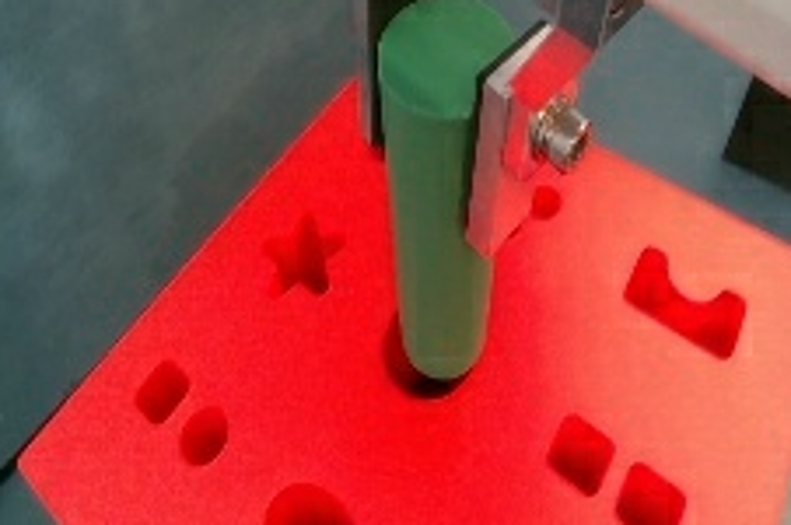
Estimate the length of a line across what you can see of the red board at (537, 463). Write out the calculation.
True span ≈ 24.9 cm
Edge pixels: (103, 362), (777, 520)
Apparent span = √((777 − 103)² + (520 − 362)²) = 692 px
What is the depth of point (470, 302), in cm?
16.7
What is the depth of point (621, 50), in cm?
37.1
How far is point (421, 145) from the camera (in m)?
0.125
